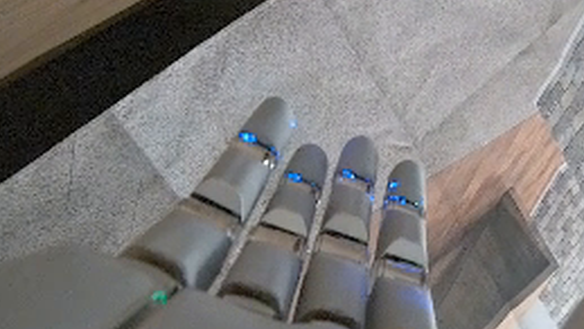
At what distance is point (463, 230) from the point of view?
1.817 ft

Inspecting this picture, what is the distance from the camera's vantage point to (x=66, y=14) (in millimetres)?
475

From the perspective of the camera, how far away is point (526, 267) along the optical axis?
567 millimetres

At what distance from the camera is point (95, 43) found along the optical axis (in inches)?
21.35

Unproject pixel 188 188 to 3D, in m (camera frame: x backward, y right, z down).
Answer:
(-0.509, -0.090, 0.022)

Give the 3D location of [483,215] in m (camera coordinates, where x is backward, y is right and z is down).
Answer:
(-0.559, 0.228, 0.055)

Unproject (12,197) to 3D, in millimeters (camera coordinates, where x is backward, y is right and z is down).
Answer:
(-490, -221, 28)

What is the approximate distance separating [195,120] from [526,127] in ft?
1.23

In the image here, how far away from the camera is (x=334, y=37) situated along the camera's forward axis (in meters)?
0.54

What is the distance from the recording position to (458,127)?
21.91 inches

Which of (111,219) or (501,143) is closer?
(111,219)

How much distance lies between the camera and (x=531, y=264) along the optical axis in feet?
1.86

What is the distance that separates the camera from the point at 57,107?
0.52 m

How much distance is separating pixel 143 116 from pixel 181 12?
0.11 metres

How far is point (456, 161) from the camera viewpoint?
1.821 feet

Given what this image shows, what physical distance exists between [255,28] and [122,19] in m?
0.12

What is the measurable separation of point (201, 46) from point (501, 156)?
13.56 inches

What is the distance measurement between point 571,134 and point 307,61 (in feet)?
1.13

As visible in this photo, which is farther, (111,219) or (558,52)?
(558,52)

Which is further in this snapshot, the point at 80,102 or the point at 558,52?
the point at 558,52

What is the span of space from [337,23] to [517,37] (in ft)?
0.74
